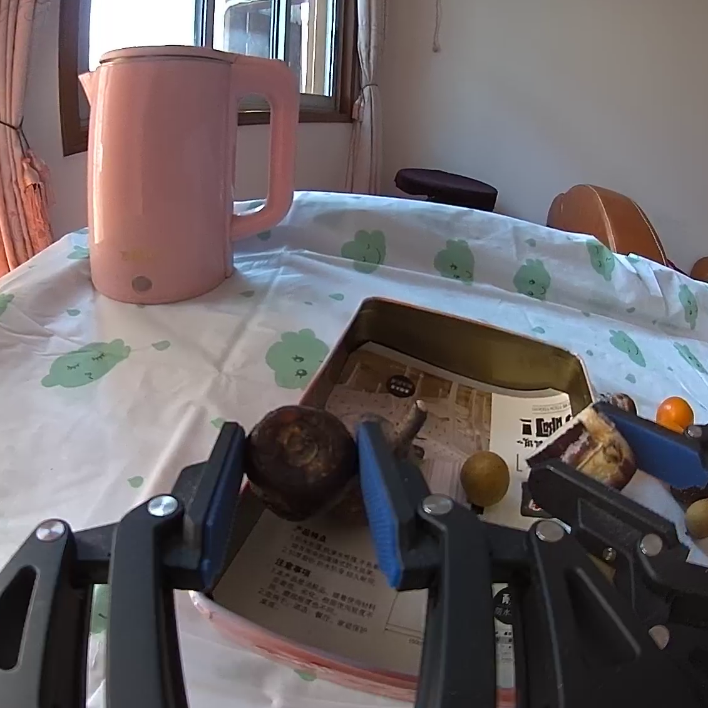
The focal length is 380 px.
In a depth map coloured red for near and blue for far, would the pink kettle be bluer than the dark round fruit at pixel <302, 460>? Answer: yes
Suppose the dark round fruit at pixel <302, 460> exactly fills one box and the pink kettle exactly fills another. Which box holds the dark round fruit at pixel <302, 460>, the smaller box or the bigger box? Answer: the smaller box
If you moved each item into the custom-cut foam slot meant for the other, which would drop in easily, the small yellow fruit at pixel <483, 474> or the pink kettle? Answer: the small yellow fruit
If you convert top-origin pixel y to y-up coordinates using y' = height - y, which has the smaller y', the pink kettle or the dark round fruit at pixel <302, 460>? Answer: the dark round fruit
If a point cloud filter discards everything nearer than a cutoff distance, which of the pink kettle or the dark round fruit at pixel <302, 460> could survive while the other is cut? Answer: the pink kettle
If I drag the pink kettle straight toward the small yellow fruit at pixel <483, 474>, which way does it move in the image, left or right? Answer: right
